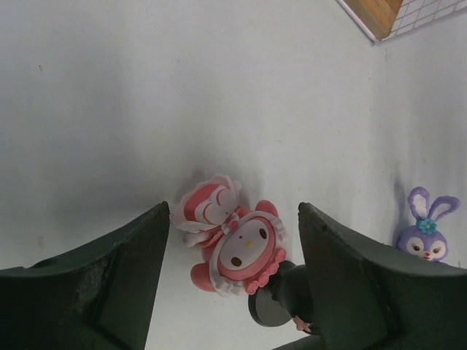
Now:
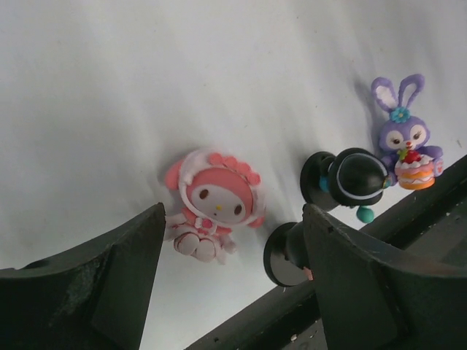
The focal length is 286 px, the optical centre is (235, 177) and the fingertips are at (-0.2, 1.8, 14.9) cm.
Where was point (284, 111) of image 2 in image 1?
[333, 187]
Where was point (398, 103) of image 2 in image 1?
[427, 215]
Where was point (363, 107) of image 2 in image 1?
[395, 205]
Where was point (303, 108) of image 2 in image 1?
[349, 189]
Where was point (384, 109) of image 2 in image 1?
[414, 214]
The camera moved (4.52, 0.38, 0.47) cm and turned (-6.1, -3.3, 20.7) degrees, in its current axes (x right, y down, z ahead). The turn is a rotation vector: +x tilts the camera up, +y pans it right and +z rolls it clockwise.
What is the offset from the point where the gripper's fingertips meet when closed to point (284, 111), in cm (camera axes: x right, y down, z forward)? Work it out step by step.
Match in image 1: (333, 187)
Lens distortion: small
With the camera's turn undone = (333, 187) rotated by (6.1, 3.3, -20.7) degrees = (344, 118)
Parallax in x = 344 - 284 = 60 px
Pixels from centre = 344 - 235 = 109 px
Depth = (focal length * move right - pixels from centre * move ahead) / parallax = (286 * 4.52 - 109 * 0.47) / 60 = (1292.72 - 51.23) / 60 = 1241.49 / 60 = 20.7 cm
Right of the camera = (x - centre x) * depth / focal length = (284 - 235) * 20.7 / 286 = 3.5 cm
Down from the camera = (y - centre y) * depth / focal length = (111 - 177) * 20.7 / 286 = -4.8 cm
Offset = (right, down, depth) - fingertips = (3.5, -4.8, 20.7) - (-0.2, 1.8, 14.9) = (3.7, -6.6, 5.8) cm
Would closing now pinch that exact spot? no
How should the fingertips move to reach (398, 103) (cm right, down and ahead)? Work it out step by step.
Match in image 1: (427, 215)
Lens distortion: small
With the camera's turn undone = (427, 215) rotated by (6.1, 3.3, -20.7) degrees = (448, 110)
Parallax in x = 448 - 398 = 50 px
Pixels from centre = 448 - 235 = 213 px
Depth = (focal length * move right - pixels from centre * move ahead) / parallax = (286 * 4.52 - 213 * 0.47) / 50 = (1292.72 - 100.11) / 50 = 1192.61 / 50 = 23.9 cm
Right of the camera = (x - centre x) * depth / focal length = (398 - 235) * 23.9 / 286 = 13.6 cm
Down from the camera = (y - centre y) * depth / focal length = (103 - 177) * 23.9 / 286 = -6.2 cm
Offset = (right, down, depth) - fingertips = (13.6, -6.2, 23.9) - (-0.2, 1.8, 14.9) = (13.8, -8.0, 9.0) cm
Would closing now pinch that exact spot? no
